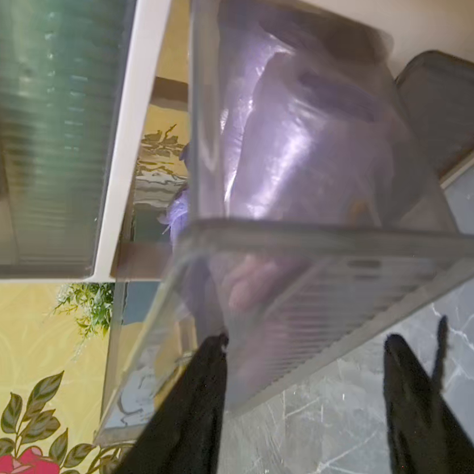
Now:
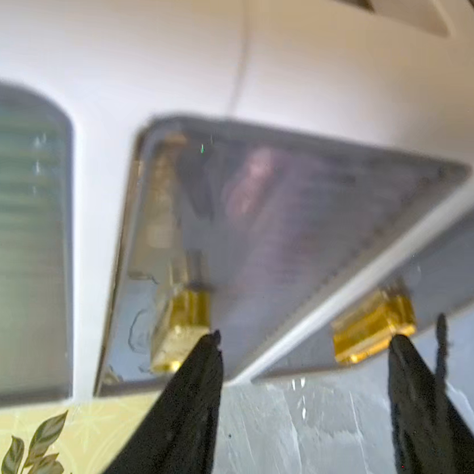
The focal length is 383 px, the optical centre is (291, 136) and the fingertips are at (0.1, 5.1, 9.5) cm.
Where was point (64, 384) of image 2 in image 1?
[89, 261]
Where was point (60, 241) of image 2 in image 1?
[116, 71]
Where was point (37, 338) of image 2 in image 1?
[77, 197]
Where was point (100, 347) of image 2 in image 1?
[124, 209]
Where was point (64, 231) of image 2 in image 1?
[121, 60]
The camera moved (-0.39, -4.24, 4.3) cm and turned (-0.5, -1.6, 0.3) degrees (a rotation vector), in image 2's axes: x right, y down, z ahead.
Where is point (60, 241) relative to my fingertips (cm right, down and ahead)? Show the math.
Match in image 1: (116, 71)
Lens distortion: small, but non-square pixels can throw off triangulation
Depth by eye ≈ 8.0 cm
Right of the camera ≈ -4.8 cm
Down from the camera ≈ 2.0 cm
Offset = (right, down, depth) − fingertips = (-4.8, 2.0, 8.0) − (0.1, 5.1, 9.5) = (-4.9, -3.1, -1.5) cm
Between the fingers? no
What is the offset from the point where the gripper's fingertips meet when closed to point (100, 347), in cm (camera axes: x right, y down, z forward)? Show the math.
Match in image 1: (124, 209)
Lens distortion: small
With the camera's turn undone = (124, 209) rotated by (0.5, 1.6, -0.3) degrees = (137, 206)
Disparity in y = 206 − 347 = -141 px
Pixels from centre = 206 − 136 = 70 px
Depth = (focal length × move down − pixels from centre × move ahead) / disparity = (383 × (-4.24) − 70 × 4.3) / (-141) = (-1623.92 − 301) / (-141) = -1924.92 / (-141) = 13.7 cm
Right of the camera ≈ -7.0 cm
Down from the camera ≈ 7.1 cm
Offset = (right, down, depth) − fingertips = (-7.0, 7.1, 13.7) − (0.1, 5.1, 9.5) = (-7.1, 2.0, 4.2) cm
Between the fingers? no
